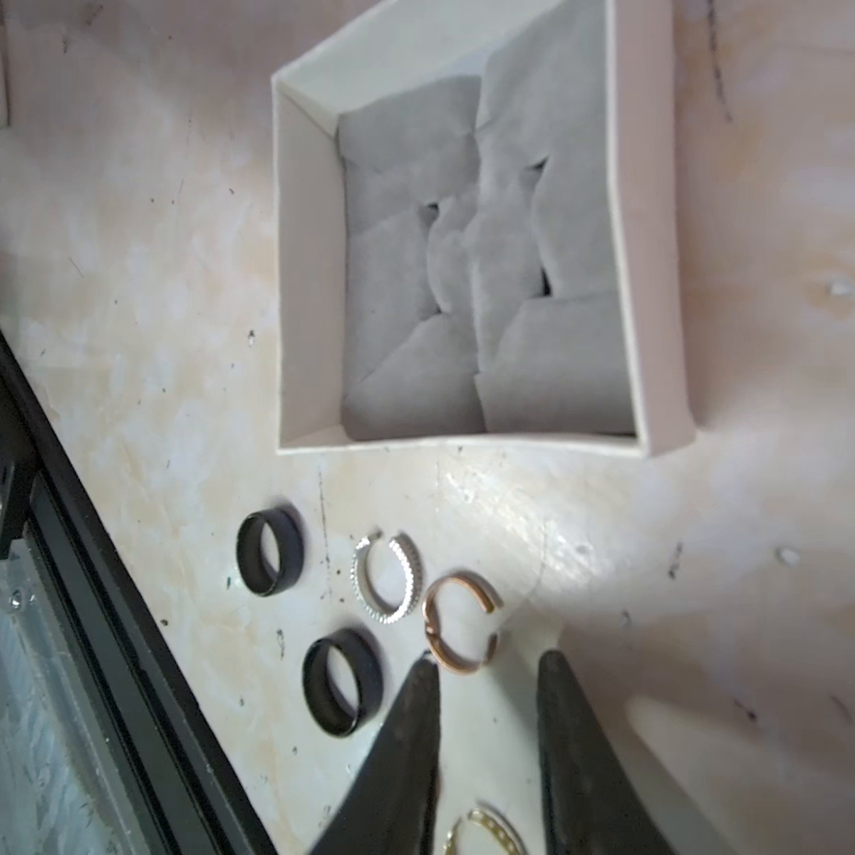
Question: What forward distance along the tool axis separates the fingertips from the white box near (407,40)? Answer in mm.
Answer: About 44 mm

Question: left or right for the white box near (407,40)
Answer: Left

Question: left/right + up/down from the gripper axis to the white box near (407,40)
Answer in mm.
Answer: 15 mm left and 105 mm up

